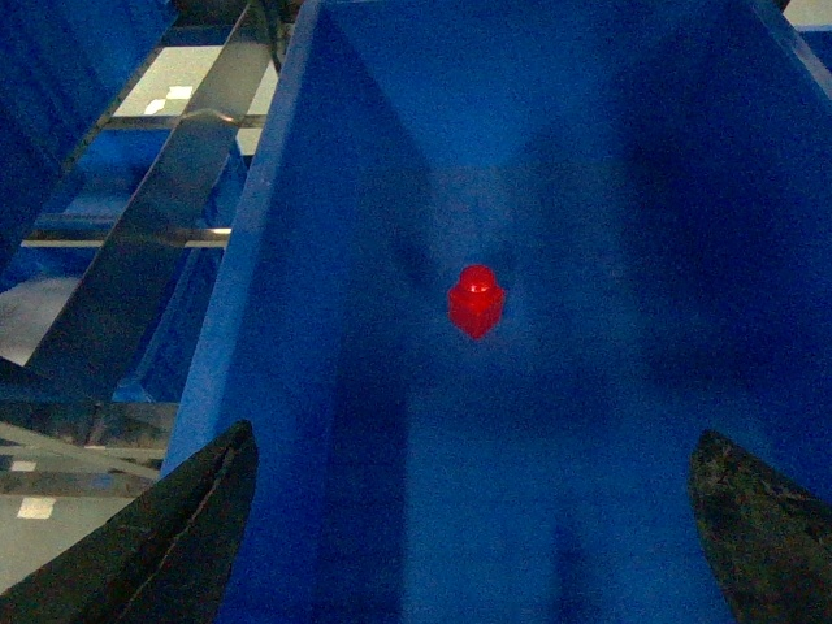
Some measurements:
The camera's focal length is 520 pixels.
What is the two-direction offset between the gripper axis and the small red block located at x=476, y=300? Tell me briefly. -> Shift 0.024 metres to the right and 0.110 metres down.
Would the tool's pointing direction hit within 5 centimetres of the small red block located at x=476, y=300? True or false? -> false
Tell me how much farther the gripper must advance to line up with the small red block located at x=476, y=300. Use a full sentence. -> Only counting the approach direction, the small red block located at x=476, y=300 is forward of the fingertip plane by 0.266 metres.
